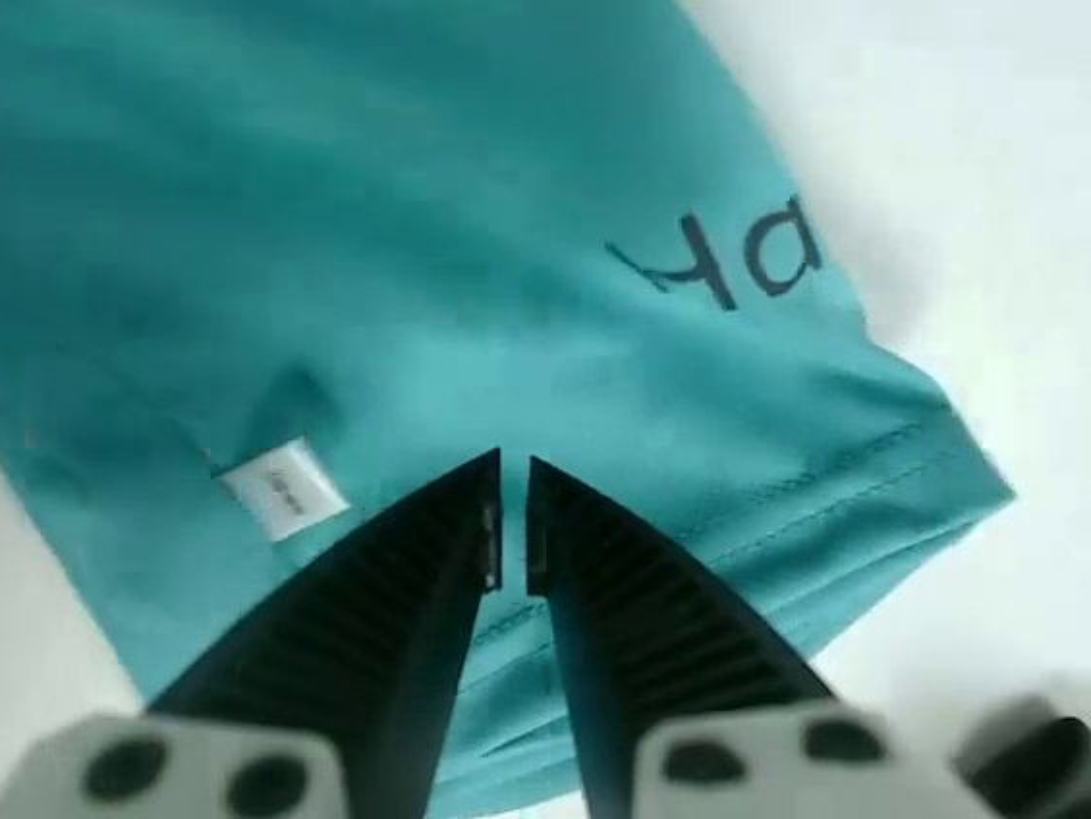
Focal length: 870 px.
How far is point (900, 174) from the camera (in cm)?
17.0
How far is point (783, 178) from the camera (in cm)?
16.6
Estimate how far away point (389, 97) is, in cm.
15.3
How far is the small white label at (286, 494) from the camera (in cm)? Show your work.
Physical size ≈ 1.7 cm
Edges: (260, 457), (309, 526)
Size in pixels = √((309 - 260)² + (526 - 457)²) = 85 px
Depth = focal length × physical size / size in pixels = 870 × 1.7 / 85 = 17.4 cm
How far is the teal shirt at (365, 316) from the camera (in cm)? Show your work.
Physical size ≈ 15.3 cm
Edges: (31, 519), (738, 91)
Size in pixels = √((738 - 31)² + (519 - 91)²) = 826 px
Depth = focal length × physical size / size in pixels = 870 × 15.3 / 826 = 16.1 cm
